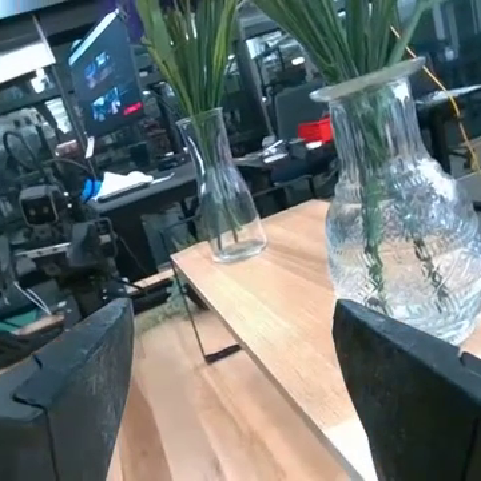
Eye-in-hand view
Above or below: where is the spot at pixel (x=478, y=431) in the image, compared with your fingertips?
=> below
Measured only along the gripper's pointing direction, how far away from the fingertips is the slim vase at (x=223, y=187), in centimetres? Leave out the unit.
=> 30.7
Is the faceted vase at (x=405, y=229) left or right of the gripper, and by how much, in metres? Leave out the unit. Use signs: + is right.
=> 0.083
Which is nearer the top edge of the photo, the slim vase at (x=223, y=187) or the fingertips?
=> the slim vase at (x=223, y=187)
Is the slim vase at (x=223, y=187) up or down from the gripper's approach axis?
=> down
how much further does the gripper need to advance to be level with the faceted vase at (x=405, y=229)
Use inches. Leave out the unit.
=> 3.5
